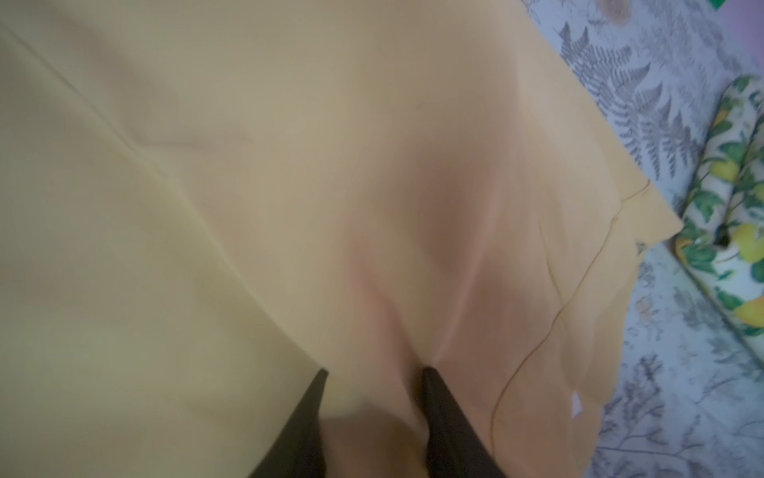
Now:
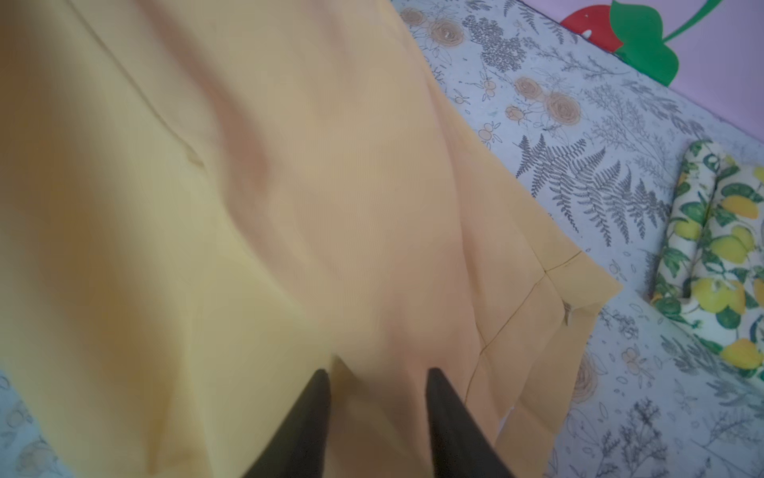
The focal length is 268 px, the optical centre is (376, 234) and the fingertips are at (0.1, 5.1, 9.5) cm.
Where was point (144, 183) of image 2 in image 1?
out of view
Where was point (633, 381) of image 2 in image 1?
[643, 334]
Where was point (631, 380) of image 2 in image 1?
[641, 332]
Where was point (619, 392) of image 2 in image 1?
[629, 345]
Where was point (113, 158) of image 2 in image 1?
out of view
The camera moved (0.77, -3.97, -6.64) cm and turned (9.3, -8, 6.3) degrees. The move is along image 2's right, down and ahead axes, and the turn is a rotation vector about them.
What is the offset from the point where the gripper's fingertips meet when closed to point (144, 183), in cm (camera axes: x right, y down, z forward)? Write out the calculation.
In image 1: out of view, so can't triangulate
Estimated depth: about 8.9 cm
Right of the camera = (x - centre x) * depth / focal length = (144 - 376) * 8.9 / 268 = -7.7 cm
Down from the camera = (y - centre y) * depth / focal length = (183 - 234) * 8.9 / 268 = -1.7 cm
From the fingertips = (right, down, depth) - fingertips = (-7.7, -1.7, 8.9) - (0.1, 5.1, 9.5) = (-7.8, -6.8, -0.6) cm
Between the fingers? no
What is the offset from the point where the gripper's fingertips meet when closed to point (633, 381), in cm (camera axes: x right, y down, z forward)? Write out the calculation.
In image 1: (643, 334)
Lens distortion: small
Without the rotation = (643, 334) rotated by (-9.3, 8, -6.3) degrees = (773, 370)
Shift in x = 773 - 633 = 140 px
Pixels from centre = 773 - 376 = 397 px
Depth = (focal length * move right - pixels from centre * move ahead) / shift = (268 * 0.77 - 397 * (-6.64)) / 140 = (206.36 - (-2636.08)) / 140 = 2842.44 / 140 = 20.3 cm
Right of the camera: about 19.5 cm
Down from the camera: about 10.4 cm
From the fingertips = (right, down, depth) - fingertips = (19.5, 10.4, 20.3) - (0.1, 5.1, 9.5) = (19.4, 5.3, 10.8) cm
Between the fingers? no
